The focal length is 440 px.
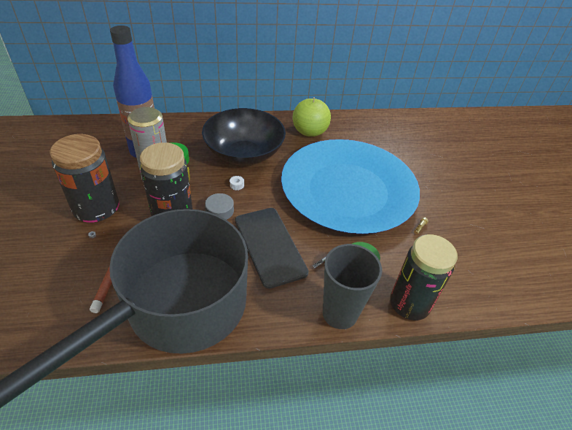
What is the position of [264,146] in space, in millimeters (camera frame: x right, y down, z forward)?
(-42, -135, 868)

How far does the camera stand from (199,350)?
57.2 cm

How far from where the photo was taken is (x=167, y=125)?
2.974 feet

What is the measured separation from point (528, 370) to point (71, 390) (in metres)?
1.427

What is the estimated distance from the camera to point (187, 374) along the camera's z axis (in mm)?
1353

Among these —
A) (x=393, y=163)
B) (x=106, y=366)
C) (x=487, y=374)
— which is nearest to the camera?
(x=106, y=366)

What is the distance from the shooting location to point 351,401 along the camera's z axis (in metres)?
1.326

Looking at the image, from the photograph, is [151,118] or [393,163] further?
[393,163]

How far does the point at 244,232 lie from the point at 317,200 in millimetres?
149

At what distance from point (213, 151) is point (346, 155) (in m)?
0.256

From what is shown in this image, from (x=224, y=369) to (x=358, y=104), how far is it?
890 mm

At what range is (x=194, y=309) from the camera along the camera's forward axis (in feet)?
1.998

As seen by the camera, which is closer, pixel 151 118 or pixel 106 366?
pixel 106 366

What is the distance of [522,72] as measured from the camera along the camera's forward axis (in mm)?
1192

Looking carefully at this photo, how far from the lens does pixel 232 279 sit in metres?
0.646

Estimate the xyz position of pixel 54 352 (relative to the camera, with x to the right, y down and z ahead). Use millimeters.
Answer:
(-233, 139, 444)

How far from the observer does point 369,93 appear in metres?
1.179

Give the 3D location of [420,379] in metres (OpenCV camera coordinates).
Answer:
(0.423, 0.517, 1.386)

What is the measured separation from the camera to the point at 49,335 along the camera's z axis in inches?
22.61

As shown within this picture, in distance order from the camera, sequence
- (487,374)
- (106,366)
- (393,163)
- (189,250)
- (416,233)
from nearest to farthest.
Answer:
(106,366)
(189,250)
(416,233)
(393,163)
(487,374)

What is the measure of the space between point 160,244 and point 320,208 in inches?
10.76

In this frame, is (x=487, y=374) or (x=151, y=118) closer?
(x=151, y=118)

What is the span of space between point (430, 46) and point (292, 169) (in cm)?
57.0
